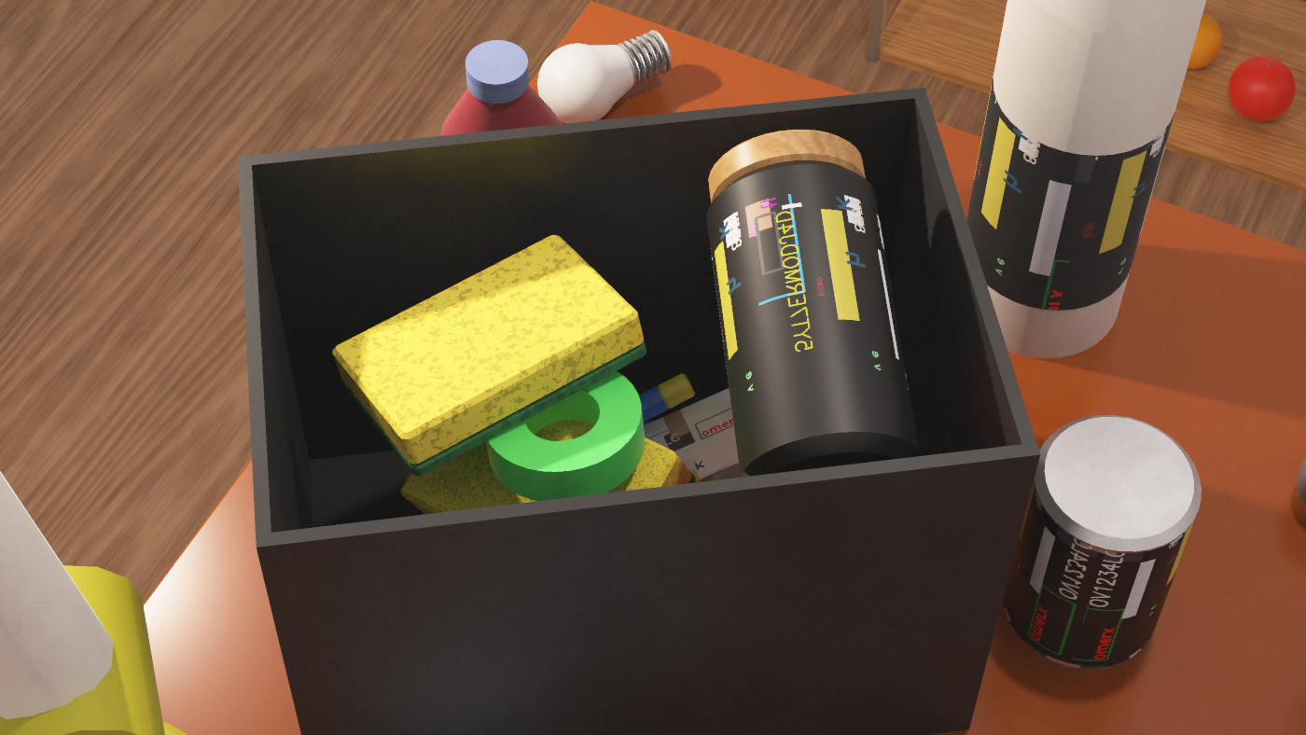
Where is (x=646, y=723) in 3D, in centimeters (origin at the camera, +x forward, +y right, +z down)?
(97.1, -0.3, 15.7)

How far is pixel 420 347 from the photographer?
932 millimetres

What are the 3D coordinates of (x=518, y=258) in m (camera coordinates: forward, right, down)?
(0.964, -0.059, -0.048)

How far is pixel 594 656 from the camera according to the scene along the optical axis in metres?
0.918

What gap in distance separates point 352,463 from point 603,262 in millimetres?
182

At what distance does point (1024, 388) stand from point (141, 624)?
1.584 feet

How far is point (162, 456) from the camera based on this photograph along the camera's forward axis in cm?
224.6

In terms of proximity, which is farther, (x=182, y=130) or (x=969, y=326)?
(x=182, y=130)

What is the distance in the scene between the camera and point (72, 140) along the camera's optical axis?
2514 mm

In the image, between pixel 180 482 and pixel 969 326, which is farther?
pixel 180 482

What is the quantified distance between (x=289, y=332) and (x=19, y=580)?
0.271 m

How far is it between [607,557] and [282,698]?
0.243 m

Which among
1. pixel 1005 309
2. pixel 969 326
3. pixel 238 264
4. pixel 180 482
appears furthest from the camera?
pixel 238 264

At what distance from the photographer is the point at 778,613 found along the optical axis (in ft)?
2.996

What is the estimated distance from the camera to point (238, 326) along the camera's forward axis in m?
2.350

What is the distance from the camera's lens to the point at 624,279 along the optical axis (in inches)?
40.66

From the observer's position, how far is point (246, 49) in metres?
2.607

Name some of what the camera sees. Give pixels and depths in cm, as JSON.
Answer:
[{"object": "can", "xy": [1101, 540], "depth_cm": 95.8}, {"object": "sponge", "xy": [489, 353], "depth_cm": 92.1}]
